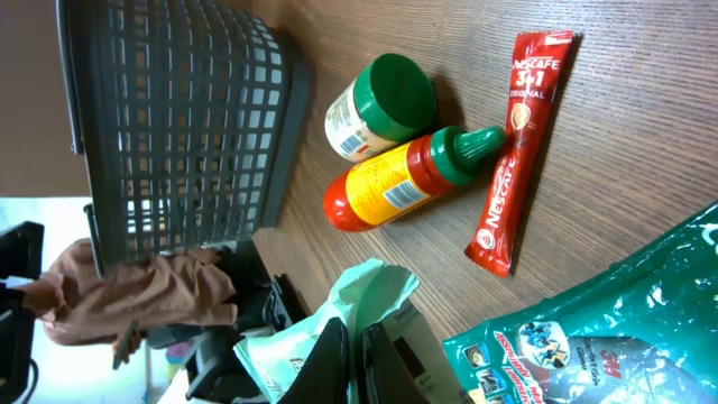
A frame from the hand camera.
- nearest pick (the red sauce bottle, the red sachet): The red sachet.
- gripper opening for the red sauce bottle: 4.6 centimeters.
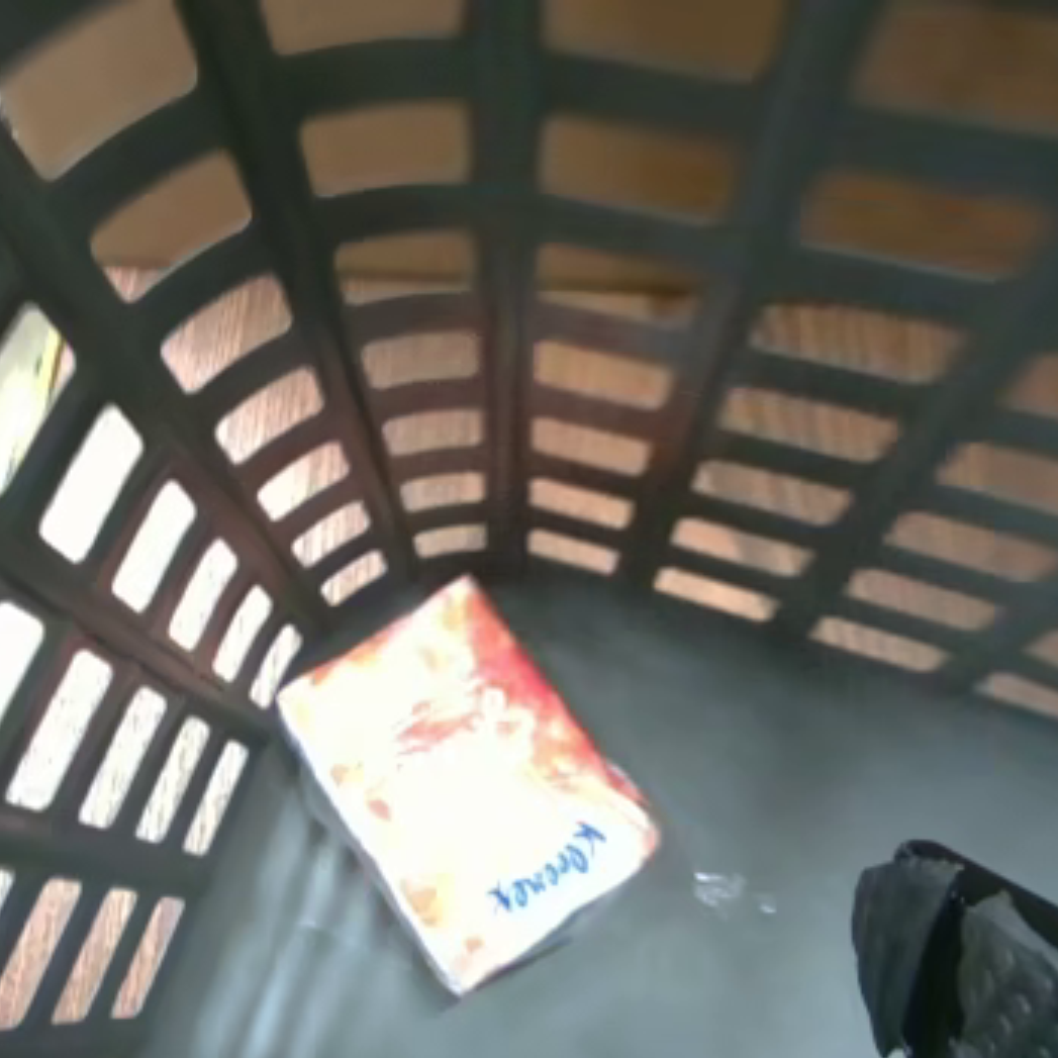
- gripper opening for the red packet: 5.3 centimeters.
